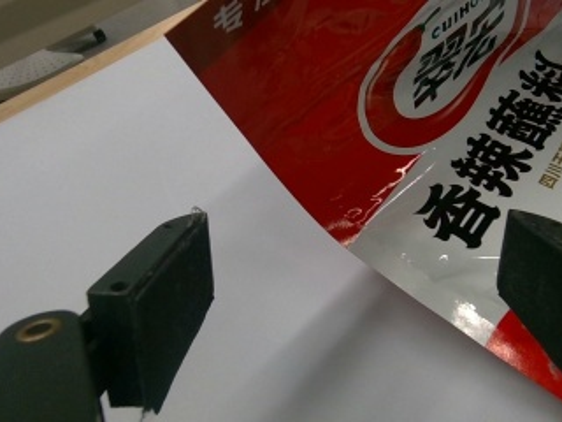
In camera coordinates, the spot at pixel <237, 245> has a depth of 20.1 cm.
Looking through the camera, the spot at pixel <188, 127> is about 27.7 cm away.
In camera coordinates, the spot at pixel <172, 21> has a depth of 44.6 cm.
